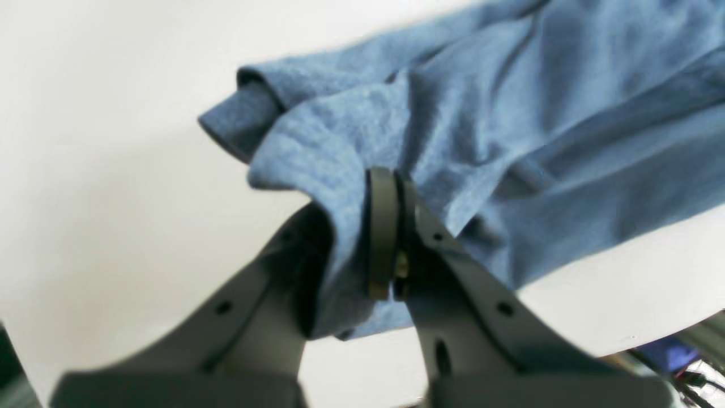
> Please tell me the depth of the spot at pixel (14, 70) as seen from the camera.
20.8 centimeters
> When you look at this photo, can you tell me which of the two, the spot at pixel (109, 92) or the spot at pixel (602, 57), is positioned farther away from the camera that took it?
the spot at pixel (109, 92)
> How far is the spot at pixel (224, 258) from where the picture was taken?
22.2 centimeters
